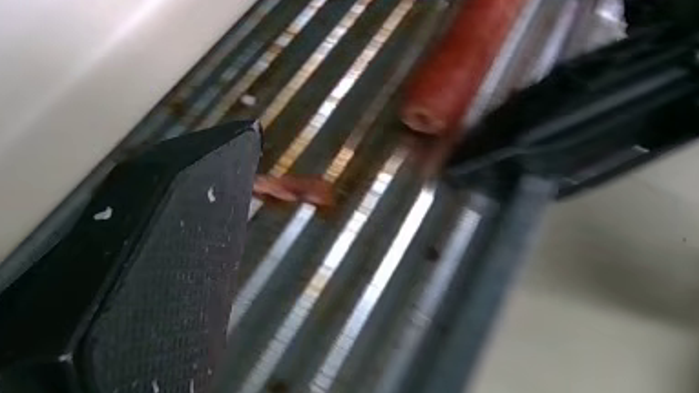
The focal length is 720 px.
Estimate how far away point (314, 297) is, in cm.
17.1
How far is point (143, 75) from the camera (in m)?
0.07
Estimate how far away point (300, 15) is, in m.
0.23
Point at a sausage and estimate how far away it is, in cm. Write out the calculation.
Pixel: (444, 84)
Endpoints: (455, 15), (503, 41)
Apparent span = √((503 − 455)² + (41 − 15)²) = 55 px
True span ≈ 1.6 cm
Depth = focal length × true span / apparent span = 720 × 1.6 / 55 = 20.9 cm
